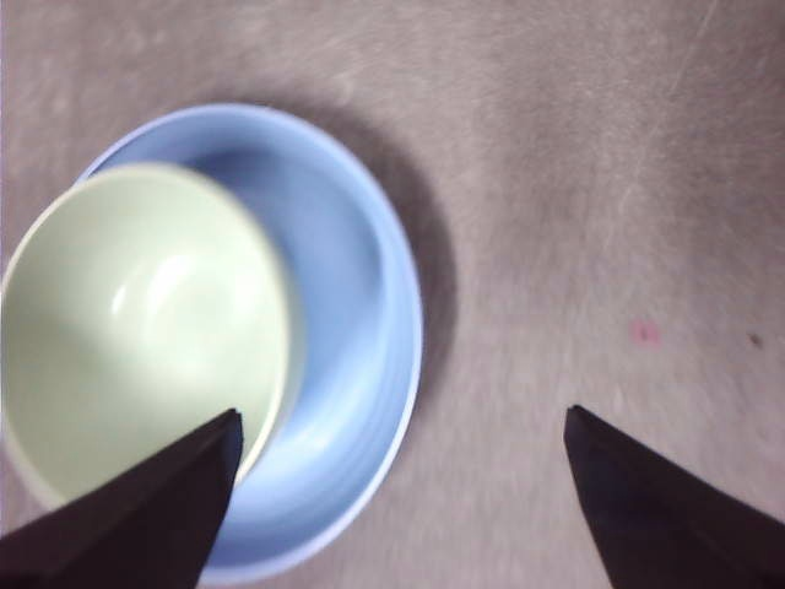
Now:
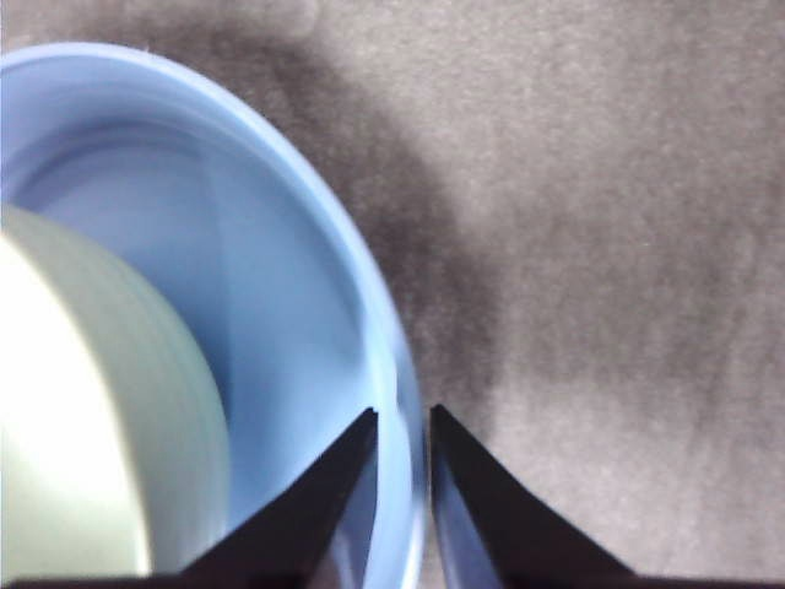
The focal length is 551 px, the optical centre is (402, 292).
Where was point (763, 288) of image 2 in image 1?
[593, 222]
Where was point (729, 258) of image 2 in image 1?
[575, 208]
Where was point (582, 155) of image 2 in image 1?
[498, 161]
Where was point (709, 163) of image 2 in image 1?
[561, 162]
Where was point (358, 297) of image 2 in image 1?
[379, 242]
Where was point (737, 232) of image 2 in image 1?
[578, 195]
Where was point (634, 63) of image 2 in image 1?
[521, 114]
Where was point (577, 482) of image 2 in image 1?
[506, 341]
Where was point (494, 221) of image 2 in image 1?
[454, 198]
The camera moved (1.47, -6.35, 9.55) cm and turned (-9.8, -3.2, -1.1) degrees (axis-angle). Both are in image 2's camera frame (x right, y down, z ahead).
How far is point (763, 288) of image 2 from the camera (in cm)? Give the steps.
Same point in image 1: (593, 222)
Lens distortion: small
With the camera's turn undone = (593, 222) rotated by (9.8, 3.2, 1.1) degrees = (639, 125)
Disparity in y = 125 - 288 = -163 px
Pixels from centre = 125 - 292 = -167 px
Depth = (focal length * move down - pixels from centre * move ahead) / disparity = (551 * (-6.35) - (-167) * 9.55) / (-163) = (-3498.85 - (-1594.85)) / (-163) = -1904 / (-163) = 11.7 cm
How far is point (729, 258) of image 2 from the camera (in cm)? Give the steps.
Same point in image 1: (575, 208)
Lens distortion: small
With the camera's turn undone = (575, 208) rotated by (9.8, 3.2, 1.1) degrees = (620, 109)
Disparity in y = 109 - 258 = -149 px
Pixels from centre = 109 - 292 = -183 px
Depth = (focal length * move down - pixels from centre * move ahead) / disparity = (551 * (-6.35) - (-183) * 9.55) / (-149) = (-3498.85 - (-1747.65)) / (-149) = -1751.2 / (-149) = 11.8 cm
